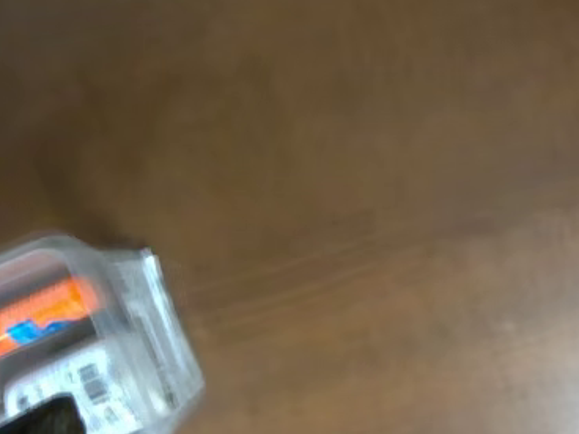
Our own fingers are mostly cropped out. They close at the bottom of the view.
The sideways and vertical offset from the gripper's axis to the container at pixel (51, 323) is 179 mm to the left and 114 mm down.
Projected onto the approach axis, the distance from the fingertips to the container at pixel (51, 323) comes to 200 mm.
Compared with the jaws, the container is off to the left.
